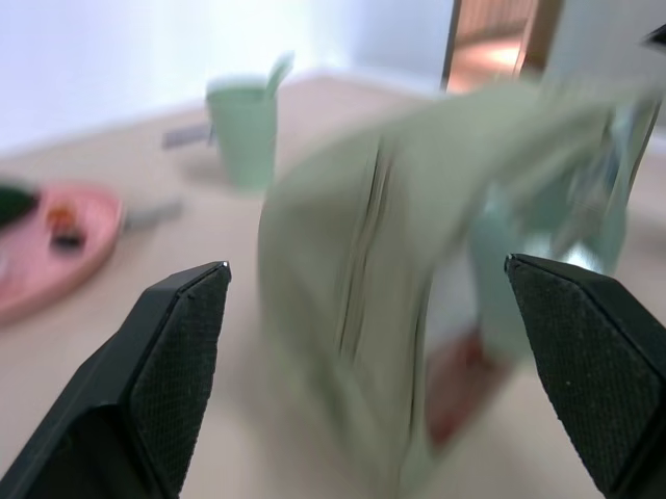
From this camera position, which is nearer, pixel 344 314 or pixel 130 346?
pixel 130 346

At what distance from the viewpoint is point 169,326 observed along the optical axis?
6.9cm

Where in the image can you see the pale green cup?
[246,130]

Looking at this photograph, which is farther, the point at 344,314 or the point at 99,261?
the point at 99,261

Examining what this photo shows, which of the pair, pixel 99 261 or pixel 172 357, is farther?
pixel 99 261

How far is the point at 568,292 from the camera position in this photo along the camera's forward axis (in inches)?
3.10

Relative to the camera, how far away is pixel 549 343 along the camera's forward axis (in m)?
0.09

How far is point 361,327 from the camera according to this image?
0.16 m

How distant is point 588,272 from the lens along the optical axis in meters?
0.08

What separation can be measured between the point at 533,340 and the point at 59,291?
1.079 feet

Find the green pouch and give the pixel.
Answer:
[417,270]

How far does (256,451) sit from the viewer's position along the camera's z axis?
0.21 m

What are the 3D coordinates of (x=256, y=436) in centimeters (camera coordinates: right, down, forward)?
(-4.1, 10.0, 22.1)

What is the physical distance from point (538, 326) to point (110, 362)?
0.08 meters

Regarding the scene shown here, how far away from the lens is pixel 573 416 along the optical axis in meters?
0.08

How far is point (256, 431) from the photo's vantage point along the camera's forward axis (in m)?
0.22

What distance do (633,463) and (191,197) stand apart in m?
0.44

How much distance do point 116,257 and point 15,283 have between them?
0.240 feet

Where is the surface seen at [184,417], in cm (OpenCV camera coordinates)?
(-2.7, 3.0, 7.4)
